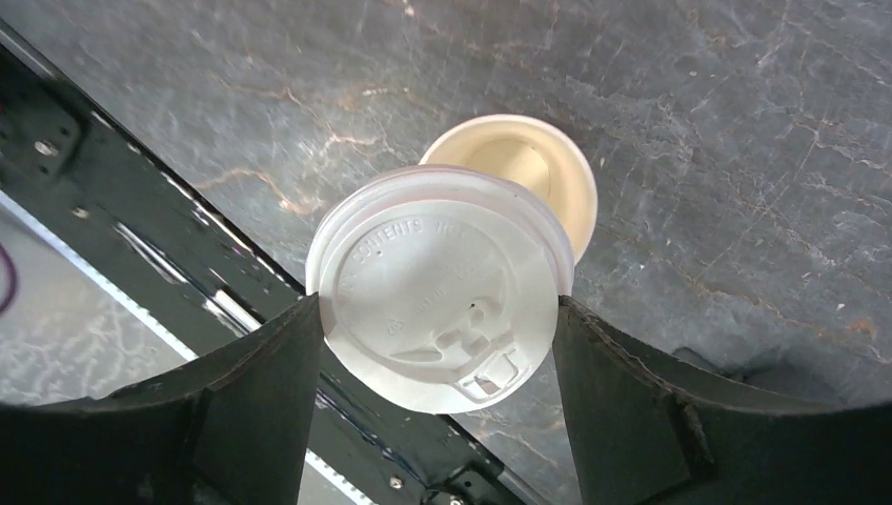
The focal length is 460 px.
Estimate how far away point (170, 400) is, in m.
0.067
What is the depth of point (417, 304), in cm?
14.9
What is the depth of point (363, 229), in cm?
13.8
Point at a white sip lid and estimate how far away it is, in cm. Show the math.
Position in the image: (441, 257)
Opposite edges: (392, 401), (475, 172)
Size in pixels = √((475 − 392)² + (401 − 172)²) = 244 px
True size ≈ 8.2 cm
Distance from the camera = focal length × true size ÷ size in pixels = 460 × 8.2 ÷ 244 = 15.5 cm
